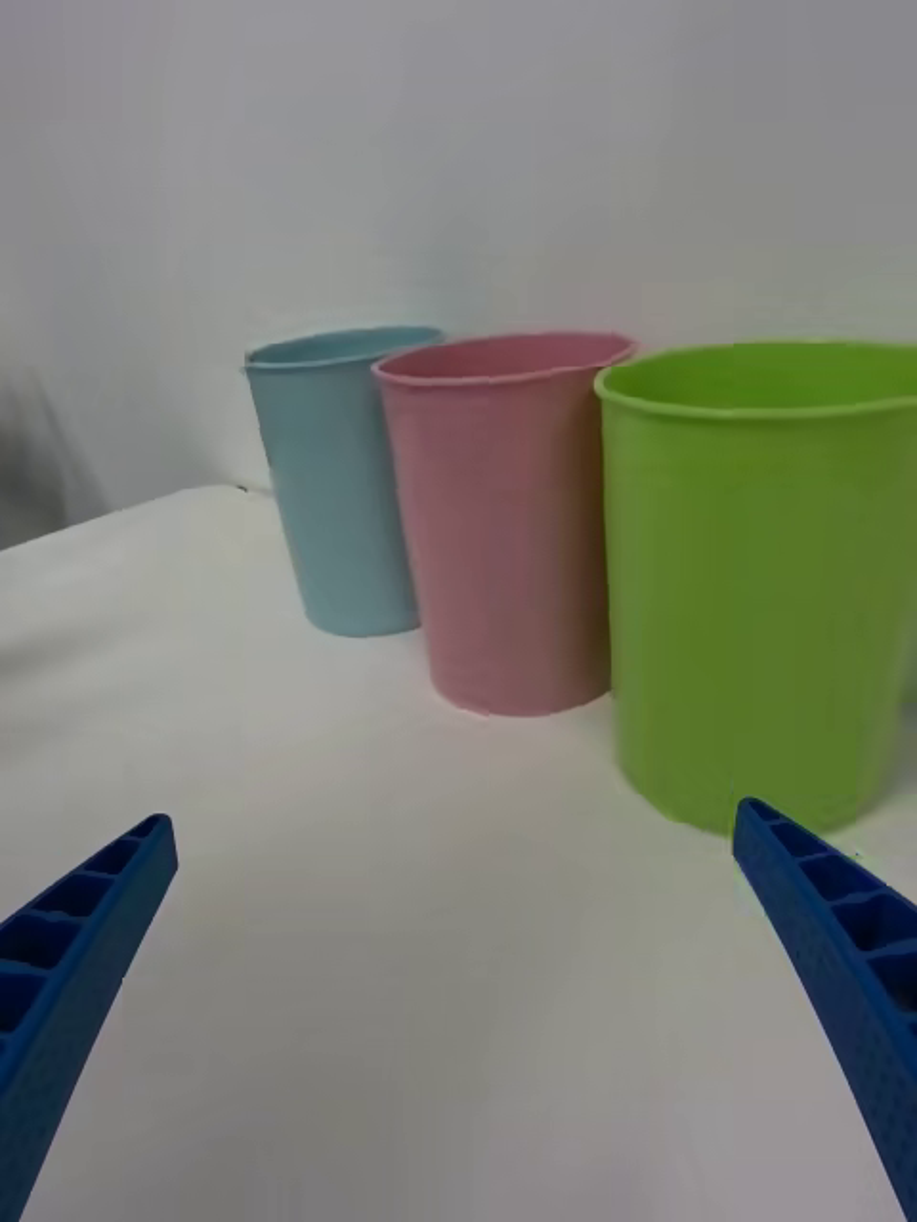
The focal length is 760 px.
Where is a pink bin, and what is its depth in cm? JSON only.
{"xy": [497, 472], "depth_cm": 42.1}
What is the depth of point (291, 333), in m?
0.79
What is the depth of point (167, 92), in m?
0.77
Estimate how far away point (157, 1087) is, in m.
0.30
